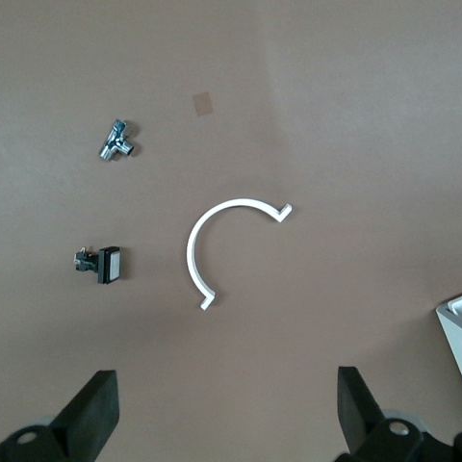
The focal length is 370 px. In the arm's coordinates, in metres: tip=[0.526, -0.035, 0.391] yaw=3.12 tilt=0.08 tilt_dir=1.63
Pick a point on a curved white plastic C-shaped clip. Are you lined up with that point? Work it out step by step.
Curved white plastic C-shaped clip: pixel (279, 216)
Spot straight below the gripper: (244, 233)
Error right in the picture ≈ 0.051 m
Error up in the picture ≈ 0.026 m
Picture right, in the arm's axes = (cos(yaw), sin(yaw)) = (cos(3.12), sin(3.12)) = (-1.000, 0.022)
Picture up, in the arm's axes = (-sin(yaw), cos(yaw)) = (-0.022, -1.000)
Move = error right × picture right + error up × picture up = 0.051 × (-1.000, 0.022) + 0.026 × (-0.022, -1.000) = (-0.052, -0.025) m
New position = tip + move = (0.526, -0.035) + (-0.052, -0.025) = (0.474, -0.060) m
Distance to move = √((-0.052)² + (-0.025)²) = 0.058 m
Lined up (within 0.02 m)? 0.058 ≥ 0.02, so no
